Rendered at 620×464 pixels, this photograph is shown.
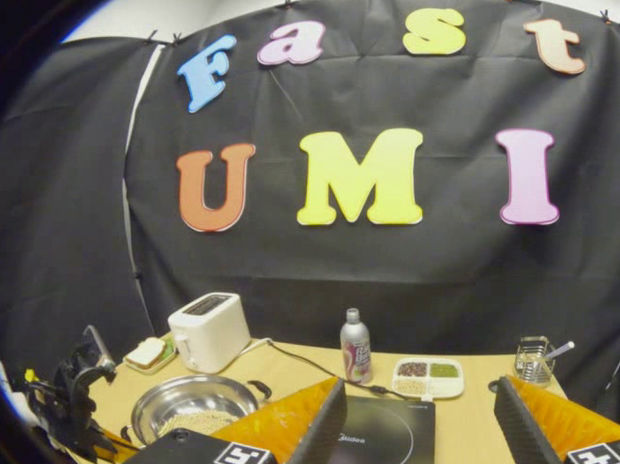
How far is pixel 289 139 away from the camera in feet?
3.053

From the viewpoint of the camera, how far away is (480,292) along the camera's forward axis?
71.6 cm

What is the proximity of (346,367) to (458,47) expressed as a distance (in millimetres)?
1106

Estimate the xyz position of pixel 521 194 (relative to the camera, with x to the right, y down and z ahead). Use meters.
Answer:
(0.539, -0.131, 0.663)

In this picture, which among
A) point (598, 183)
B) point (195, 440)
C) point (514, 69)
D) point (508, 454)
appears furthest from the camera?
point (514, 69)

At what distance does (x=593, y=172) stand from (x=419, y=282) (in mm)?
640

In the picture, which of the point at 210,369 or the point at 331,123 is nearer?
the point at 210,369

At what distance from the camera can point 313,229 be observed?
0.899 metres

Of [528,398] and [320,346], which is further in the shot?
[320,346]

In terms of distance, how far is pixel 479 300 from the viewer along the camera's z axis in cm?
71.8

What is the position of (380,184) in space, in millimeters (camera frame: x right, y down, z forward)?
(188, -151, 830)

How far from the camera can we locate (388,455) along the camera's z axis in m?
0.328

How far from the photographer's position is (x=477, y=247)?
0.719 meters

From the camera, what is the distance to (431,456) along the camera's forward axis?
1.005ft

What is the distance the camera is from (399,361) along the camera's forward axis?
0.663 m

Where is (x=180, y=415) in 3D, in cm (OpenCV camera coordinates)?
(-32.7, 40.8, 50.5)

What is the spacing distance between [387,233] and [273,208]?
36.3cm

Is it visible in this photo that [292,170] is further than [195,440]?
Yes

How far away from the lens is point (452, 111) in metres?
0.756

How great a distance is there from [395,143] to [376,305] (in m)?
0.528

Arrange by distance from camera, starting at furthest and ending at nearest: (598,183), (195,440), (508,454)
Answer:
(598,183)
(508,454)
(195,440)

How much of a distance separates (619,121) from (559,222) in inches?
18.73

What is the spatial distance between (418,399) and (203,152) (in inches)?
42.50
